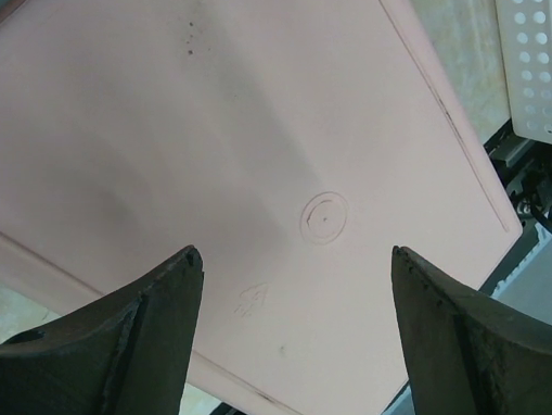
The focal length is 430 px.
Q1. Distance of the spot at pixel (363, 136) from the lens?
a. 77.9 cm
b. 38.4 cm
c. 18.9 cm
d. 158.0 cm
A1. c

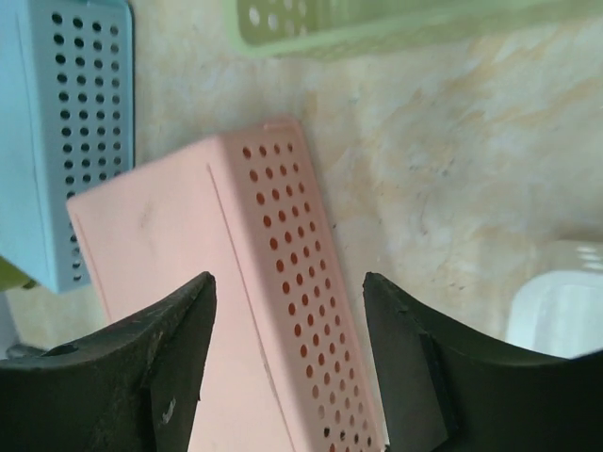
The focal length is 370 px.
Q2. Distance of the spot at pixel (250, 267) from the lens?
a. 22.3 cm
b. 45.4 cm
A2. a

